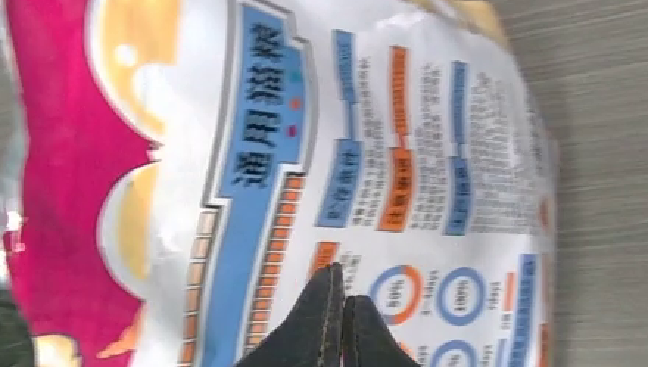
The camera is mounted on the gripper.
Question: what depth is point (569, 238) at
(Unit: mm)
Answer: 386 mm

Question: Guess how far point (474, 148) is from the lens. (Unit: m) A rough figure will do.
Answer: 0.26 m

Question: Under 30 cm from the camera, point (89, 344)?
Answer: yes

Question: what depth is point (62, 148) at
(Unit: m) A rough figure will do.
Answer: 0.17 m

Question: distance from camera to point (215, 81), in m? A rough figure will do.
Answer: 0.18 m

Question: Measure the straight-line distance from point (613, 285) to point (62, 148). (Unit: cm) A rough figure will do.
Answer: 32 cm

